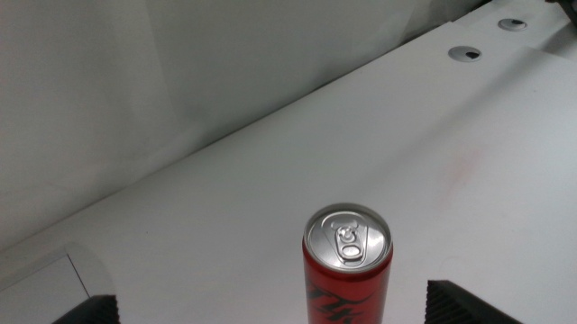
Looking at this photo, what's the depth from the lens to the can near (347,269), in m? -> 0.220 metres.
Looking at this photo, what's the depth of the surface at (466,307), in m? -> 0.093 metres.
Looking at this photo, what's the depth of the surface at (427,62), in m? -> 0.630 metres.
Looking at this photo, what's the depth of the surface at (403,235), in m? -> 0.407 metres.
